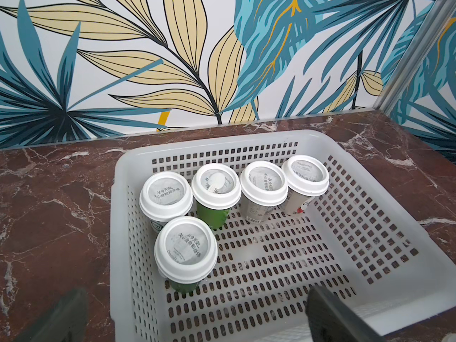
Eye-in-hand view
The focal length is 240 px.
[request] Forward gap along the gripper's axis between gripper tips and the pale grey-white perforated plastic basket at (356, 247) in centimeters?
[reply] 19.3 cm
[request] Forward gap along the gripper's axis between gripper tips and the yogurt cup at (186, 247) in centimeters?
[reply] 14.1 cm
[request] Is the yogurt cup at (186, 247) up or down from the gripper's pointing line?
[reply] down
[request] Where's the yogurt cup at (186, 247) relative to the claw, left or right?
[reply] left
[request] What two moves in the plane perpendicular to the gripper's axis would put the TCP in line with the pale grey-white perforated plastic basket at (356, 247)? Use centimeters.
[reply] right by 23.2 cm, then down by 17.2 cm
